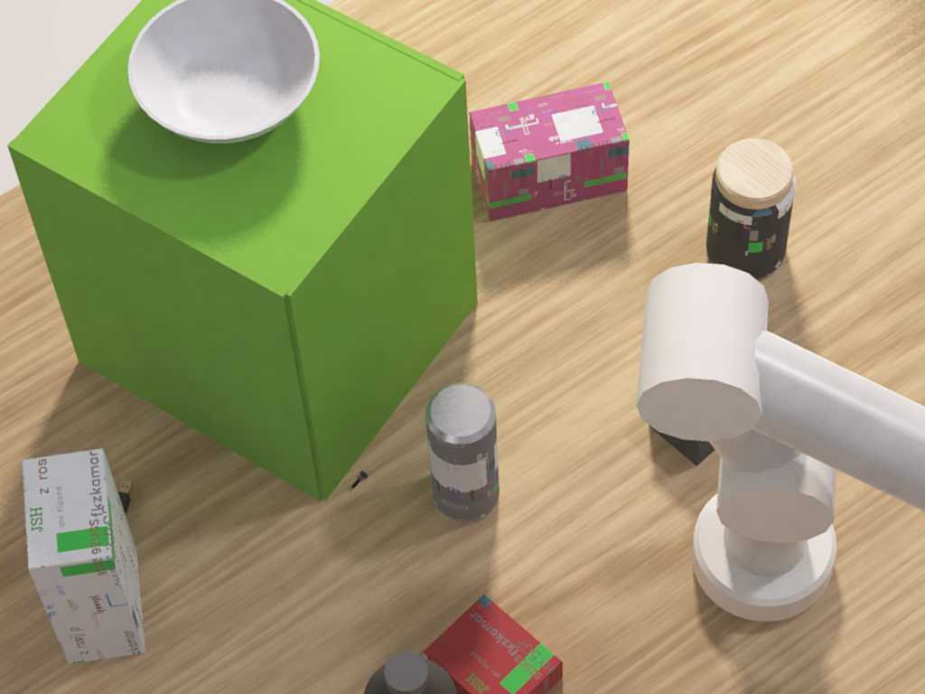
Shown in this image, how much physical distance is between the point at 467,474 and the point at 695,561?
0.625ft

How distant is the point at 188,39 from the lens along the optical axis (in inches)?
69.17

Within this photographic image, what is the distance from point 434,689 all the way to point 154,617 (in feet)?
0.96

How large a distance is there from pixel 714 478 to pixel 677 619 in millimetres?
128

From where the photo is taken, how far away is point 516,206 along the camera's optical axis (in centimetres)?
203.6

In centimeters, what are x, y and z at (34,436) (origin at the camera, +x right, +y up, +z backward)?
(-34.9, -7.3, -195.1)

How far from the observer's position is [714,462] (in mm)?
1917

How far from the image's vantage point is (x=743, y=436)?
164.8cm

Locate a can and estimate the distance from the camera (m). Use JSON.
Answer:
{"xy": [462, 451], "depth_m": 1.794}

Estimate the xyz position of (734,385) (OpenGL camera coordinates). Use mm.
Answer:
(178, -25, -1564)

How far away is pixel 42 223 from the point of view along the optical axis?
1.80m

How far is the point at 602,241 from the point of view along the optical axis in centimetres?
203.2

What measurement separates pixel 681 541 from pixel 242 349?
0.39 metres

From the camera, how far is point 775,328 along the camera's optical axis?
1980 millimetres

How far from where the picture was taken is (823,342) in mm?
1972

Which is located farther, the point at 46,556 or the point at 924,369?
the point at 924,369

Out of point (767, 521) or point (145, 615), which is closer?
point (767, 521)
